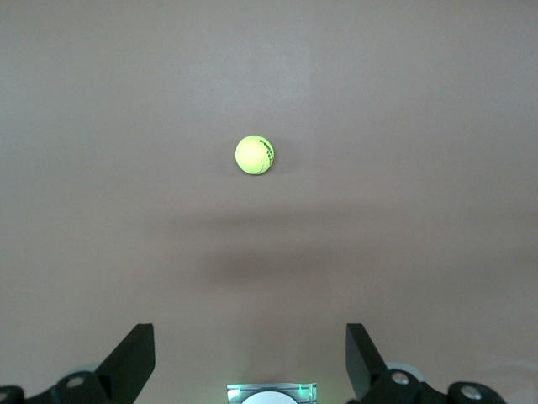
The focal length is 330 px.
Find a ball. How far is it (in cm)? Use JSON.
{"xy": [255, 156], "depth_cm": 53.6}
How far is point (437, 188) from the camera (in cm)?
60.1
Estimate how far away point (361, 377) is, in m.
0.123
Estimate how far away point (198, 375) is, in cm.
68.7
